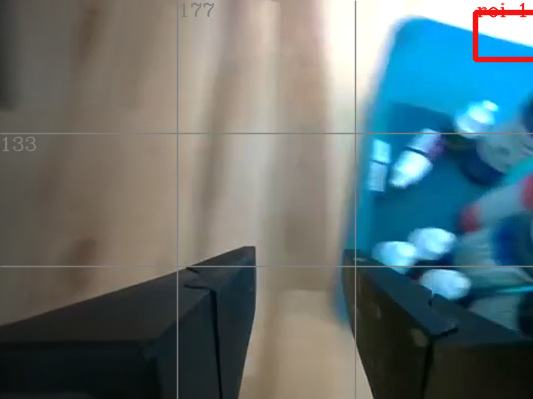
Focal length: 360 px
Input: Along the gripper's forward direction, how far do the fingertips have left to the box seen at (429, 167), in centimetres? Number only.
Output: 14.5
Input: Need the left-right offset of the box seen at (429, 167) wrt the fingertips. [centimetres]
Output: 10.0 right
